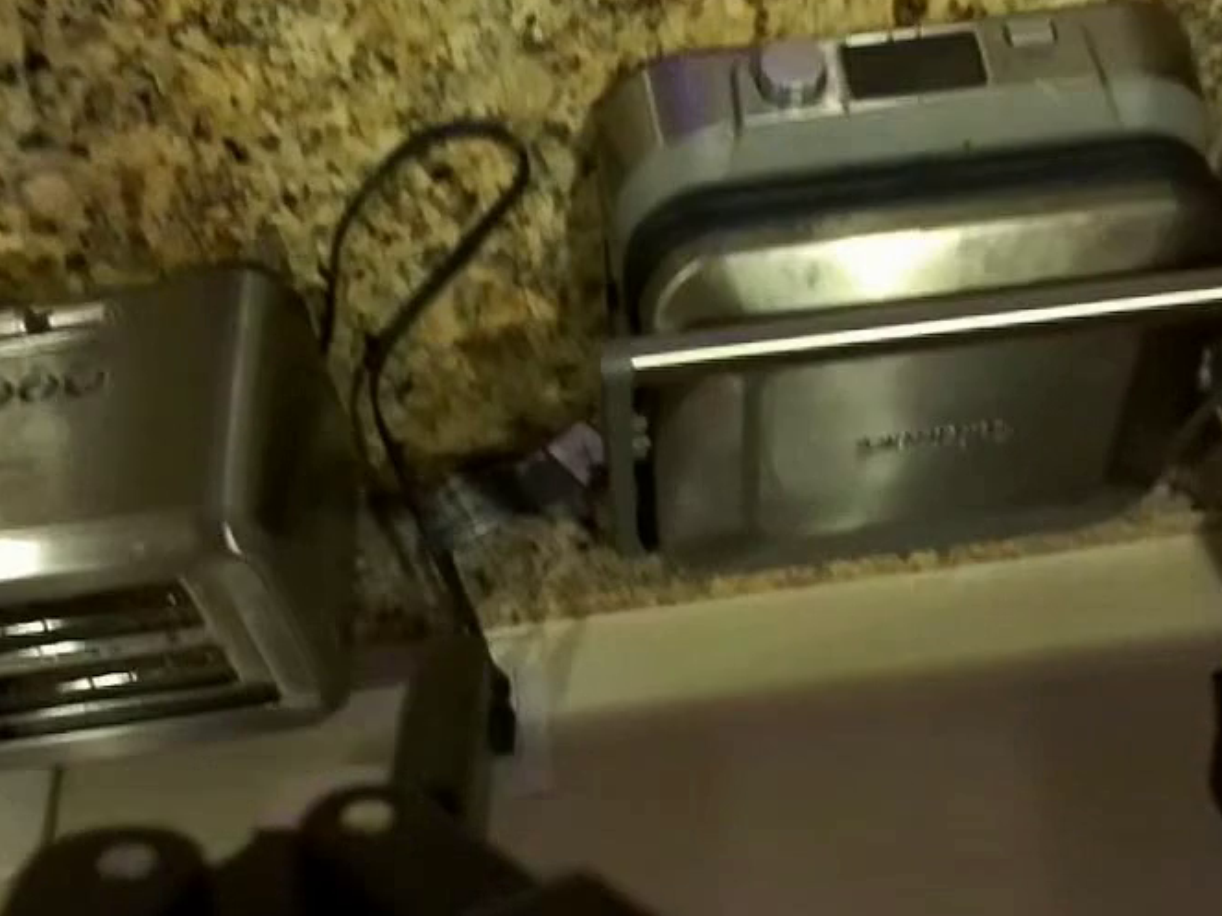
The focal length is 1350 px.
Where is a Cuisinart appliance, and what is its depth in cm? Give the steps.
Pixel: (981, 419)
Endpoints: (960, 25), (1018, 531)
Size in pixels = sqrt((1018 - 960)^2 + (531 - 25)^2) = 509 px
Physical size ≈ 26.2 cm
Depth = focal length * physical size / size in pixels = 1350 * 26.2 / 509 = 69.5 cm
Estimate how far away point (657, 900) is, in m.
0.732
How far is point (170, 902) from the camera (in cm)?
10.3
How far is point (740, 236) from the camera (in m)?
0.618
